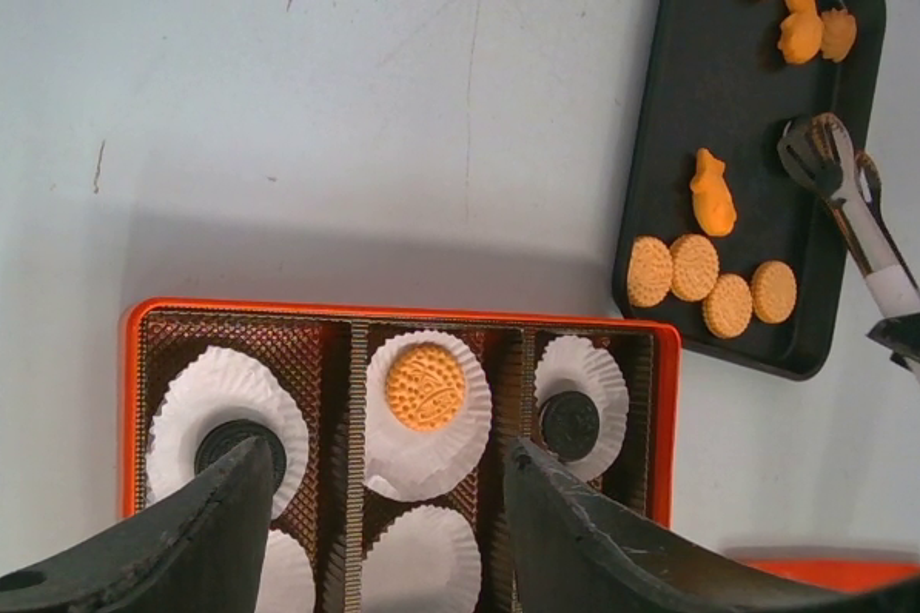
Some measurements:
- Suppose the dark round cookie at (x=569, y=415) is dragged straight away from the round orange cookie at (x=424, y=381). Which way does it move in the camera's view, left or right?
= right
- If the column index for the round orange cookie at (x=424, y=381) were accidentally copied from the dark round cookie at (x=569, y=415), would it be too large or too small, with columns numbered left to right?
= too large
